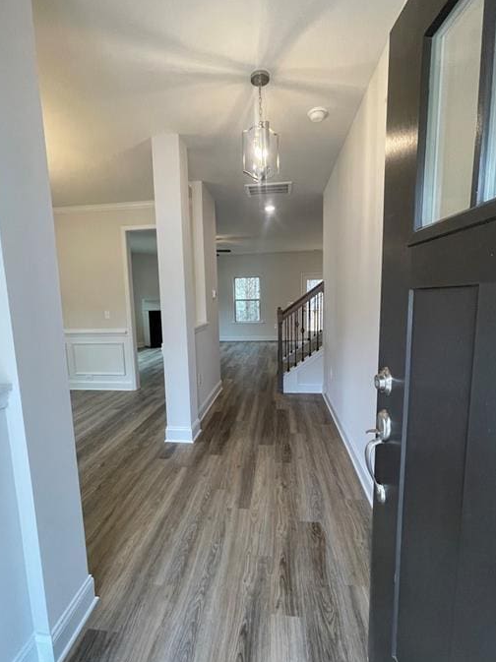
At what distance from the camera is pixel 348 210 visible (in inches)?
107

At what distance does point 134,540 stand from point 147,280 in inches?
325

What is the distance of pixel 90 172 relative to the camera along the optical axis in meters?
3.41

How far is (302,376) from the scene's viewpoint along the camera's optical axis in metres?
4.46

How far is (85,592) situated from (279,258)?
8917 millimetres

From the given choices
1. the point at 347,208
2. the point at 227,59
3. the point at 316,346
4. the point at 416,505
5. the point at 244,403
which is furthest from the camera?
the point at 316,346

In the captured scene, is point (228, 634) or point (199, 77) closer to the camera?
point (228, 634)

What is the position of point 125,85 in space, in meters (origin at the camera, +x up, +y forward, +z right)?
(1.50, 2.03, -0.75)

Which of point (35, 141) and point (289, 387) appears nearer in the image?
point (35, 141)

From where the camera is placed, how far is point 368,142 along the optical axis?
2106 millimetres

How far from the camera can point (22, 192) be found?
3.46ft

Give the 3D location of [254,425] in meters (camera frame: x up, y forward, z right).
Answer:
(-0.99, 3.35, 0.06)

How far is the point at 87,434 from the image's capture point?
10.6 feet

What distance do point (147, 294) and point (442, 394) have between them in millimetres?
9347

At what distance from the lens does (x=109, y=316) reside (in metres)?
4.72

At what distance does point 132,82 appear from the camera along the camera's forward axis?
2.00m

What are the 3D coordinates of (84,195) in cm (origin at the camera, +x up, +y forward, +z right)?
(170, 409, -206)

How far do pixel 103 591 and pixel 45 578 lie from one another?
465mm

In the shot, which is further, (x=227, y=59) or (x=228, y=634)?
(x=227, y=59)

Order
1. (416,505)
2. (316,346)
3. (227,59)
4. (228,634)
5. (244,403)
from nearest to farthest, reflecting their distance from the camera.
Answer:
(416,505)
(228,634)
(227,59)
(244,403)
(316,346)

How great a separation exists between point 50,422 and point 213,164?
290 centimetres

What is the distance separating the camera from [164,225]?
2.79 metres

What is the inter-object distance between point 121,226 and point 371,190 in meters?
3.60
